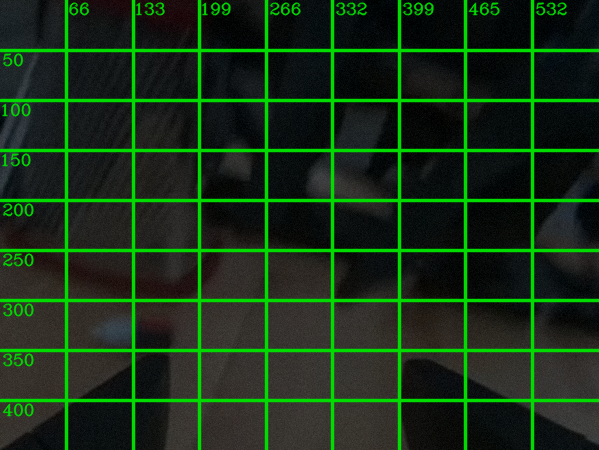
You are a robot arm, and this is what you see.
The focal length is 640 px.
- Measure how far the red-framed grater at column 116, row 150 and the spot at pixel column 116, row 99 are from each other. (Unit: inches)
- Straight line: 1.3 inches.
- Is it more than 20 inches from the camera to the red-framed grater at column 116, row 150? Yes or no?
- No
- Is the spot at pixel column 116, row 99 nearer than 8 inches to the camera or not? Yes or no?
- No
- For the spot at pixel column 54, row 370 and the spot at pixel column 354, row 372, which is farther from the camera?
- the spot at pixel column 354, row 372
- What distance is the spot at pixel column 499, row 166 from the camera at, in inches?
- Its depth is about 7.0 inches.
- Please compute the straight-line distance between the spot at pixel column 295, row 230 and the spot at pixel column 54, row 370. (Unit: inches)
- ~9.5 inches
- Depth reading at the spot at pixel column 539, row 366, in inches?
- Estimated at 18.6 inches.
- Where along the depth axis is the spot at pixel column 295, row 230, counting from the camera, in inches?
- Roughly 20.9 inches.
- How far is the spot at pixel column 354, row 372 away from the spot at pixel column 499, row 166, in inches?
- I'd say 10.3 inches.
